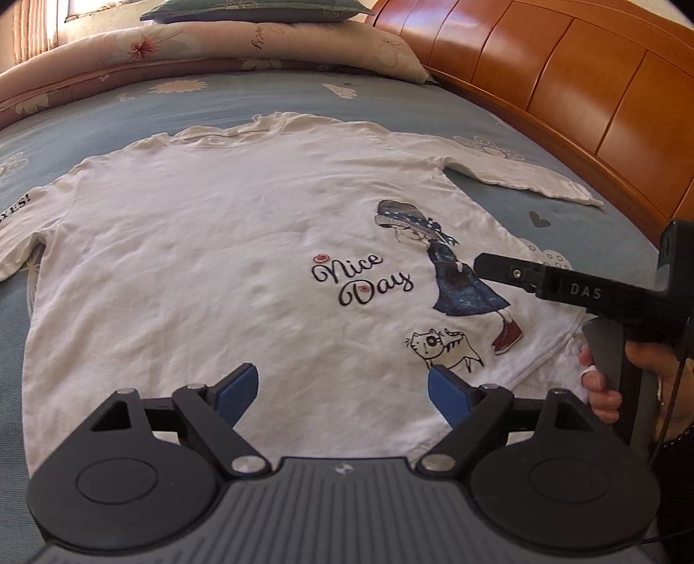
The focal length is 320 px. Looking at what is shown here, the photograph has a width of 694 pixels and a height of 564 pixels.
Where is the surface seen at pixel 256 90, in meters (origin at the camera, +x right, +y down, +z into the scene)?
(-0.188, -0.435, 0.578)

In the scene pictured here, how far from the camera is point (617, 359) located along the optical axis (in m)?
0.167

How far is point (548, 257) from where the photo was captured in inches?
12.87

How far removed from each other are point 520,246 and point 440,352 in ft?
0.629

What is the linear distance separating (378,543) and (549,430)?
0.179ft

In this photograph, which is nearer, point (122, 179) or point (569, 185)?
point (122, 179)

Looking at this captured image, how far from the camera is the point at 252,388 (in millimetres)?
131

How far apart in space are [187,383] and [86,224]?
19.9cm

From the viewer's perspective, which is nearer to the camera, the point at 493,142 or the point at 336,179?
the point at 336,179

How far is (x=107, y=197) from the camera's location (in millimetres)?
260

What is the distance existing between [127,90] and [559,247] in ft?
3.193

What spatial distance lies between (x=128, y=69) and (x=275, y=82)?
0.449 meters

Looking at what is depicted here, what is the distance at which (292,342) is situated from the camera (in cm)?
19.6

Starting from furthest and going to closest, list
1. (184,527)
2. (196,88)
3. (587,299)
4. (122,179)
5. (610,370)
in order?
(196,88), (122,179), (610,370), (587,299), (184,527)

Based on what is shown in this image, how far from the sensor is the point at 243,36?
2.130 feet

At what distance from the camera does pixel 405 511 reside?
0.045 meters

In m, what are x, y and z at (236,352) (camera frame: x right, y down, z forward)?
(-0.064, 0.036, 0.184)

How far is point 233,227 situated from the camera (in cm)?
25.8

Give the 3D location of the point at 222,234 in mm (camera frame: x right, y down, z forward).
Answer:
(-99, -47, 250)

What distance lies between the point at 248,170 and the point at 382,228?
0.166 m

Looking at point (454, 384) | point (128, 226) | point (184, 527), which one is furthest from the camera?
point (128, 226)

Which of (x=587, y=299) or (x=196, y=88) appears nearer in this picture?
(x=587, y=299)

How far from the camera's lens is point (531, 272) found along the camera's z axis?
17.0 centimetres
